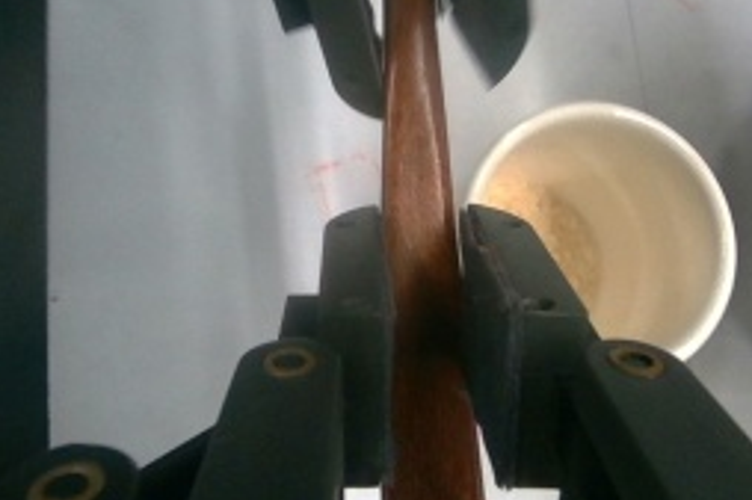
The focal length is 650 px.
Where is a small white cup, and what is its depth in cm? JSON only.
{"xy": [590, 170], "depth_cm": 17.6}
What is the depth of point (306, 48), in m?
0.21
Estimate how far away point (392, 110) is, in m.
0.09
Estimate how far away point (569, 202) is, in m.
0.20
